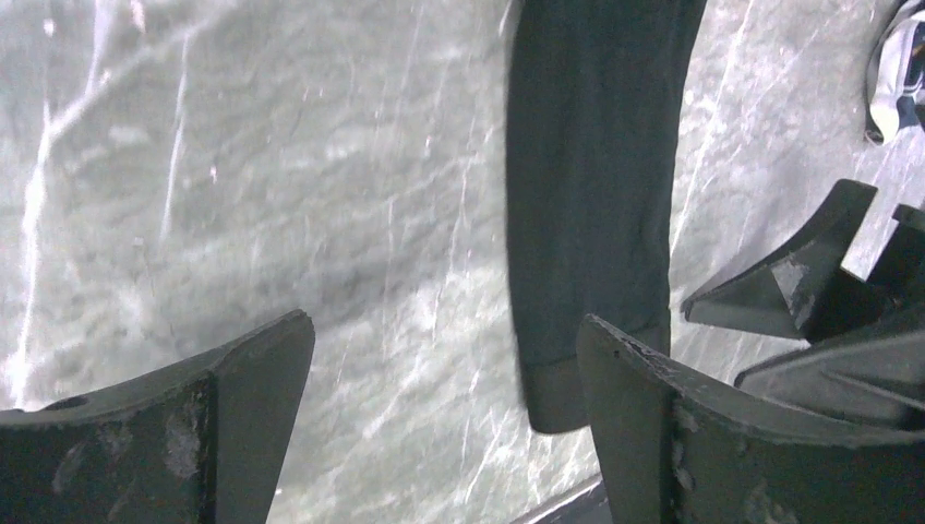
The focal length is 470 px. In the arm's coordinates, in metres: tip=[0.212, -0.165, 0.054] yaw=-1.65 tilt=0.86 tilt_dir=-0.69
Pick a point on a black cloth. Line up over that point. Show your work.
Black cloth: pixel (602, 49)
Spot straight below the gripper: (382, 288)
Offset right in the picture ≈ 0.100 m
Offset up in the picture ≈ 0.098 m
Picture right, in the arm's axes = (cos(yaw), sin(yaw)) = (cos(-1.65), sin(-1.65)) = (-0.079, -0.997)
Picture up, in the arm's axes = (-sin(yaw), cos(yaw)) = (0.997, -0.079)
Move = offset right · picture right + offset up · picture up = 0.100 · (-0.079, -0.997) + 0.098 · (0.997, -0.079) = (0.090, -0.107) m
New position = tip + move = (0.212, -0.165) + (0.090, -0.107) = (0.302, -0.272) m
Distance to move = √(0.090² + (-0.107)²) = 0.140 m
Lined up to begin with (within 0.02 m)? 0.140 ≥ 0.02, so no
